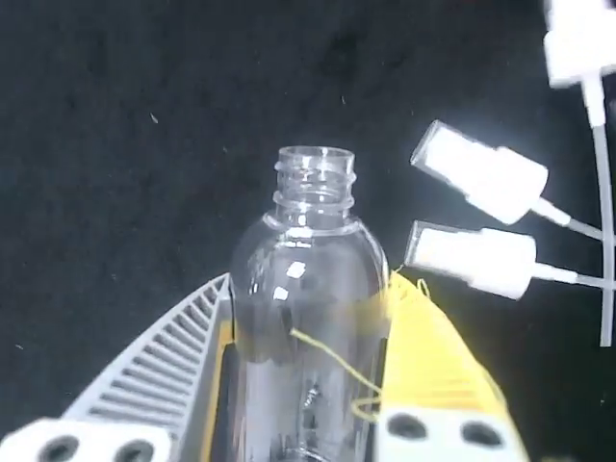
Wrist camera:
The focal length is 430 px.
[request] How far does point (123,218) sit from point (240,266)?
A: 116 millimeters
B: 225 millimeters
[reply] A
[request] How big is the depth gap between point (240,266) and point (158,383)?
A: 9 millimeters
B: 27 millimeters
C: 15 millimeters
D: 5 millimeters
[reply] B
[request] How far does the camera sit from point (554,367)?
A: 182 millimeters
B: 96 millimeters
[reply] A
